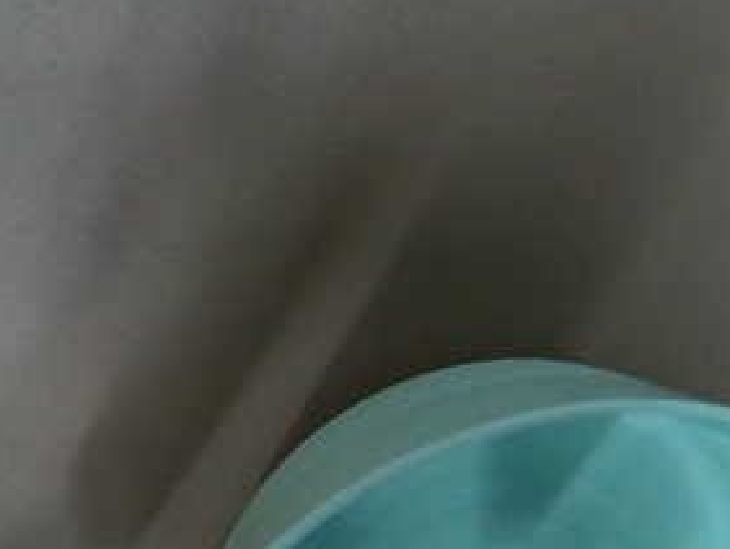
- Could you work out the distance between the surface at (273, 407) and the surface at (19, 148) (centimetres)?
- 5.7 cm
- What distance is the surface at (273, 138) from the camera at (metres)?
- 0.149 m
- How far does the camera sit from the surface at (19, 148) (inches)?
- 5.6 in
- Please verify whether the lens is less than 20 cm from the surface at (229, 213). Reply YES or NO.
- YES
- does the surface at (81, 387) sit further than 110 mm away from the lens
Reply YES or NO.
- YES
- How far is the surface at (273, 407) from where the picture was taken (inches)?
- 6.4 in
